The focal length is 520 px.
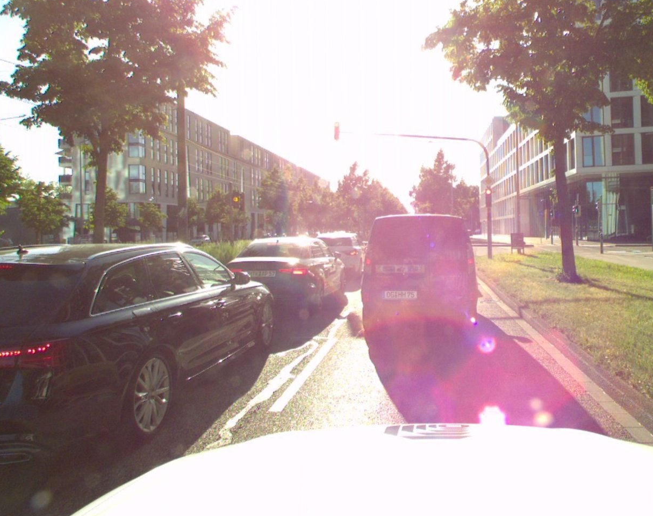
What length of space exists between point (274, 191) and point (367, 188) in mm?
12377

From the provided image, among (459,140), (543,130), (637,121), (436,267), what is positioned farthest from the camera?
(637,121)

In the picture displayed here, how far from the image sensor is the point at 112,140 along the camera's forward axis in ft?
50.8

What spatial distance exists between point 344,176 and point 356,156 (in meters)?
3.12

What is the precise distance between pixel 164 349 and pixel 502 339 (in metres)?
4.45

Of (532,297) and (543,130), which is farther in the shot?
(543,130)

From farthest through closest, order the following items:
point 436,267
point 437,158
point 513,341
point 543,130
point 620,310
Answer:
point 437,158 > point 543,130 > point 620,310 > point 436,267 > point 513,341

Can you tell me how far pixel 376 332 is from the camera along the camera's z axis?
7868 mm

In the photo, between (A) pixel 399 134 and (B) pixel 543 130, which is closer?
(B) pixel 543 130

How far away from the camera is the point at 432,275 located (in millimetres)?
7441

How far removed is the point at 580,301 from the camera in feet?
29.4

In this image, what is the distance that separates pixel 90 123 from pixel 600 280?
14.5 metres

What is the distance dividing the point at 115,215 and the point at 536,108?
50.3 m

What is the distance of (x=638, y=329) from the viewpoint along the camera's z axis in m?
6.38

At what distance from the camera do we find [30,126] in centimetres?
1443

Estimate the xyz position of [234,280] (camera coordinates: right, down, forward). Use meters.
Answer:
(-0.97, 0.24, 6.29)

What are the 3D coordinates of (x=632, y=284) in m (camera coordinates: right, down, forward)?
(7.57, 0.66, 11.72)

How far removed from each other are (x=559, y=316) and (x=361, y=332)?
9.87 ft

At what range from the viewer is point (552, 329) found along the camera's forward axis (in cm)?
695

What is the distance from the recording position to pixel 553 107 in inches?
493

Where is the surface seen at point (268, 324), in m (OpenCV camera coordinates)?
(-0.68, 0.85, 7.21)

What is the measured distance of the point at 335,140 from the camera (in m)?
23.4

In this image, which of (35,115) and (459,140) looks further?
(459,140)
